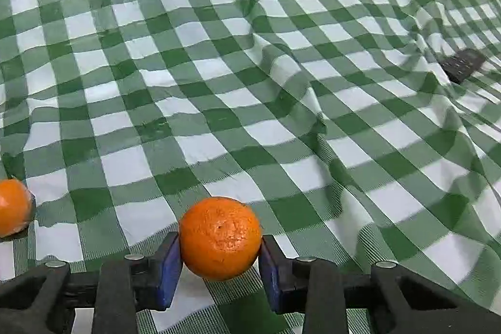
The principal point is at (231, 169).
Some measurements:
Query: Relative to the camera, where is the orange mandarin? Axes are x forward, y left, z up; units are centimetres.
Result: (12.9, 0.0, -2.9)
